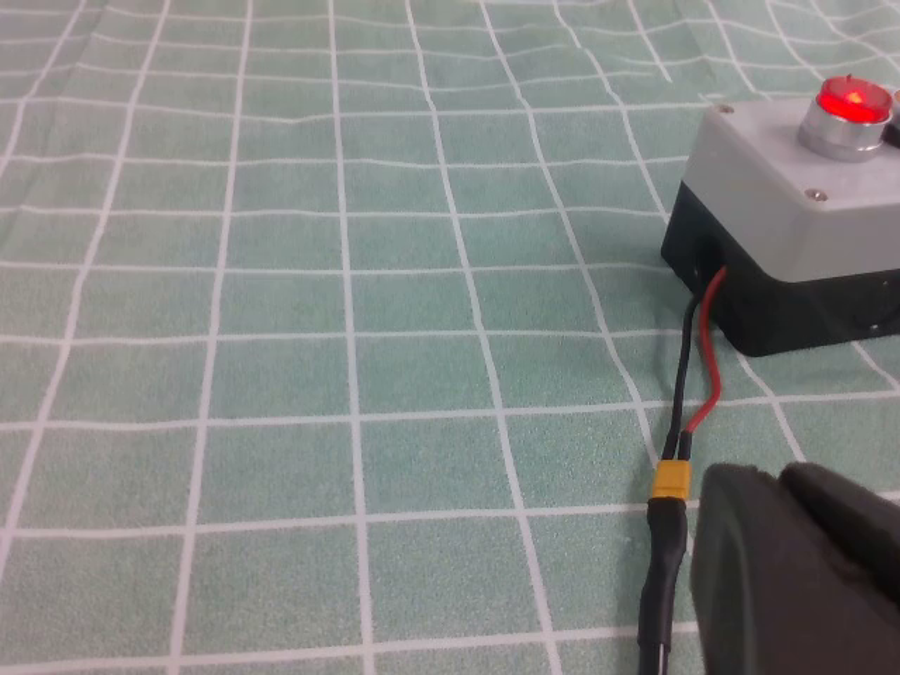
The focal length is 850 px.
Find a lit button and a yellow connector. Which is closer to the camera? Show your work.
Lit button: pixel (854, 103), depth ≈ 28.8 cm
Yellow connector: pixel (671, 481), depth ≈ 26.0 cm
Depths: 26.0 < 28.8
Closer: yellow connector
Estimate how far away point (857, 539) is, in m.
0.093
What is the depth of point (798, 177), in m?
0.284
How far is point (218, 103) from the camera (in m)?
0.424
